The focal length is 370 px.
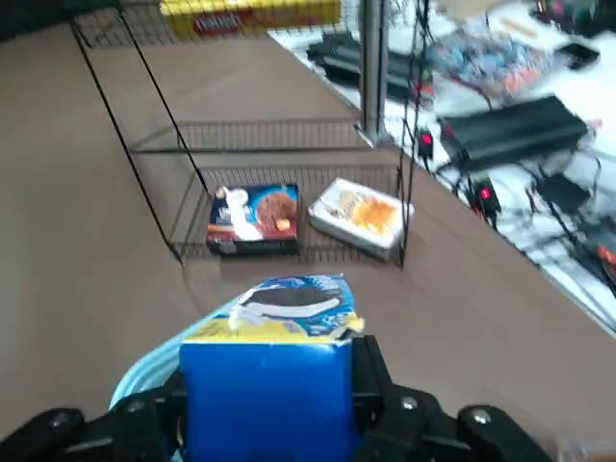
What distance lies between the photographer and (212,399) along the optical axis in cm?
11.3

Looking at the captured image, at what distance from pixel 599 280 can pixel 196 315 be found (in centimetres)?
63.8

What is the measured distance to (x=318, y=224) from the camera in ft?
2.18

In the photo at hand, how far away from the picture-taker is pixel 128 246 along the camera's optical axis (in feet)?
2.34

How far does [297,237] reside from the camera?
62.5 centimetres

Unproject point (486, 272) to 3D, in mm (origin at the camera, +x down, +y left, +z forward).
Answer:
(61, -284, 600)

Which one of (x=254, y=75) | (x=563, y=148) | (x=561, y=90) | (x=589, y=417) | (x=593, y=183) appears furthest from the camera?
(x=254, y=75)

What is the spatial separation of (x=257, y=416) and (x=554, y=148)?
81.4 centimetres

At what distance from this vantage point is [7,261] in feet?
2.38

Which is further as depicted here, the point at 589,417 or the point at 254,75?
the point at 254,75

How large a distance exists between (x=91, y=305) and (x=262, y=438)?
0.65 m

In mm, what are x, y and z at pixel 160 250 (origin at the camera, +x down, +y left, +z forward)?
(30, 284, 699)

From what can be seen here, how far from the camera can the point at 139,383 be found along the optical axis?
380mm

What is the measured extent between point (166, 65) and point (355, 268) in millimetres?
893

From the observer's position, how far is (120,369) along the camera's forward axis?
57.4 cm

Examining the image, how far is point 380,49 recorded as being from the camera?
65.9cm

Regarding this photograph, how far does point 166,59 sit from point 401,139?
79.7cm

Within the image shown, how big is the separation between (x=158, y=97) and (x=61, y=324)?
0.65m

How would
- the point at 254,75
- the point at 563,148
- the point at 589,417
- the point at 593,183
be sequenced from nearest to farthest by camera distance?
the point at 589,417
the point at 593,183
the point at 563,148
the point at 254,75

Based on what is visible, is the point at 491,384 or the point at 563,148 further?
the point at 563,148

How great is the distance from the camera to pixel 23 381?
1.896 feet

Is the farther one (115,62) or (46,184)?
(115,62)

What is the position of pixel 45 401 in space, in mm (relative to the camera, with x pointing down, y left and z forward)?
(252, 400, 556)
